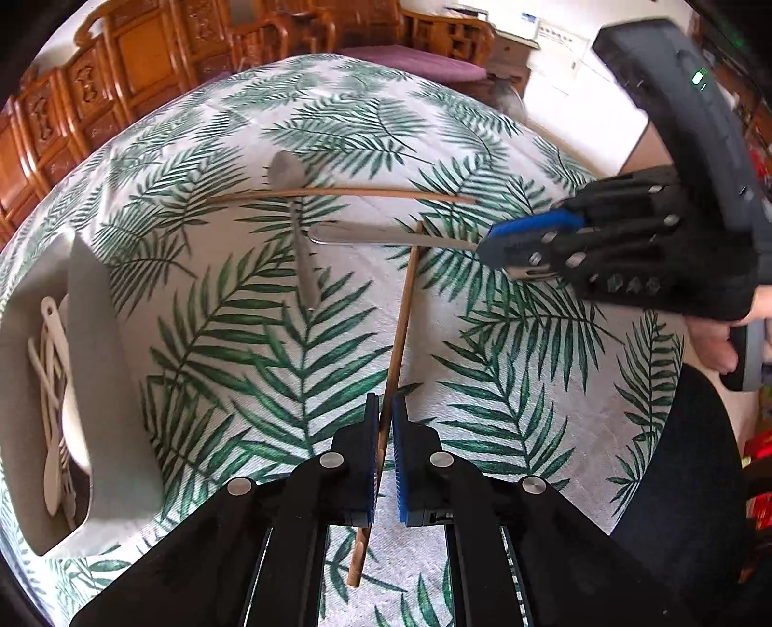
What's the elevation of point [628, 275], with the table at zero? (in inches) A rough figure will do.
3 inches
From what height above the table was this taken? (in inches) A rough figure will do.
5 inches
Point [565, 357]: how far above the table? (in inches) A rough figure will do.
0 inches
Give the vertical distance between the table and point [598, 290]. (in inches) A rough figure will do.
3 inches
